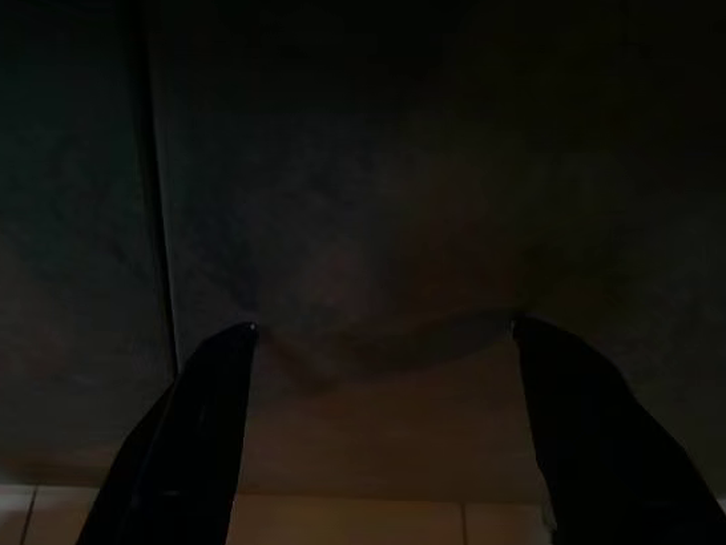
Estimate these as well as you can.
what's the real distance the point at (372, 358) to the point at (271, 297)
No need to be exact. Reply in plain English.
~37 mm

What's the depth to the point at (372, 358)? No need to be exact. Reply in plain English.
Around 129 mm.

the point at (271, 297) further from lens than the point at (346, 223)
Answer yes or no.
Yes

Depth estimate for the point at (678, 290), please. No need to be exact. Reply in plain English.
100 mm, roughly.

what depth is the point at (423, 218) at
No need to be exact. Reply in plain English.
That's 82 mm.

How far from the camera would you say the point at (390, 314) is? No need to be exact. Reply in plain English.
Close to 109 mm.

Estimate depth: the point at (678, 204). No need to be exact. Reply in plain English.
Approximately 79 mm.

